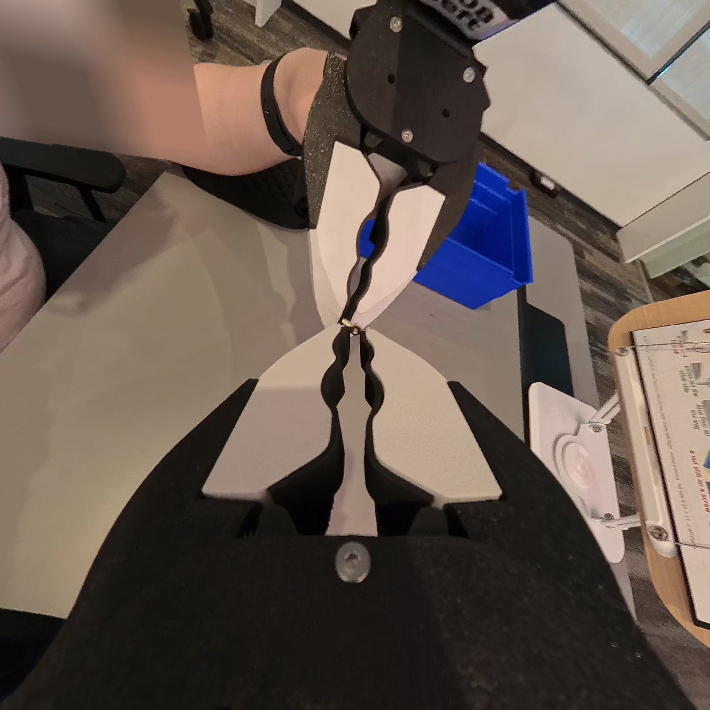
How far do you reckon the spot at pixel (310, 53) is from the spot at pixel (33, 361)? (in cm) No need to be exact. Around 32 centimetres.
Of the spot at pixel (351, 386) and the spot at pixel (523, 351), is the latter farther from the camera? Yep.
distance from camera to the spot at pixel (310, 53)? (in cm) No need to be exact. Around 19 centimetres.
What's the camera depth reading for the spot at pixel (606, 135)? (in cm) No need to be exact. Around 226 centimetres.
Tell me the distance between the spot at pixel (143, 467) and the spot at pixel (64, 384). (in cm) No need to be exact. Around 10 centimetres.
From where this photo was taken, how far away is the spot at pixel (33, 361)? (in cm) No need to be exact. Around 26 centimetres.
